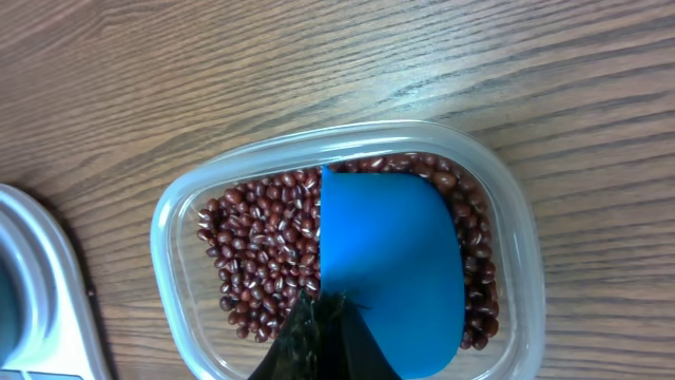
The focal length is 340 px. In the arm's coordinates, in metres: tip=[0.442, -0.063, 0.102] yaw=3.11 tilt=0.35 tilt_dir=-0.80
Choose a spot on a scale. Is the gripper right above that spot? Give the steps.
Scale: pixel (55, 353)
Going straight down, the gripper lands at: (383, 215)
Offset right in the picture ≈ -0.257 m
Offset up in the picture ≈ -0.131 m
Picture right, in the arm's axes = (cos(yaw), sin(yaw)) = (cos(3.11), sin(3.11)) = (-1.000, 0.032)
Picture up, in the arm's axes = (-sin(yaw), cos(yaw)) = (-0.032, -1.000)
Move = offset right × picture right + offset up × picture up = -0.257 × (-1.000, 0.032) + (-0.131) × (-0.032, -1.000) = (0.261, 0.123) m
Target = tip + move = (0.442, -0.063) + (0.261, 0.123) = (0.703, 0.060) m
Length of the move = √(0.261² + 0.123²) = 0.289 m
Lined up (within 0.02 m)? 0.289 ≥ 0.02, so no
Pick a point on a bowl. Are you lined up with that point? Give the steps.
Bowl: pixel (188, 302)
Going straight down, the gripper lands at: (383, 215)
Offset right in the picture ≈ -0.084 m
Offset up in the picture ≈ -0.034 m
Picture right, in the arm's axes = (cos(yaw), sin(yaw)) = (cos(3.11), sin(3.11)) = (-1.000, 0.032)
Picture up, in the arm's axes = (-sin(yaw), cos(yaw)) = (-0.032, -1.000)
Move = offset right × picture right + offset up × picture up = -0.084 × (-1.000, 0.032) + (-0.034) × (-0.032, -1.000) = (0.085, 0.031) m
Target = tip + move = (0.442, -0.063) + (0.085, 0.031) = (0.527, -0.032) m
Length of the move = √(0.085² + 0.031²) = 0.090 m
Lined up (within 0.02 m)? 0.090 ≥ 0.02, so no
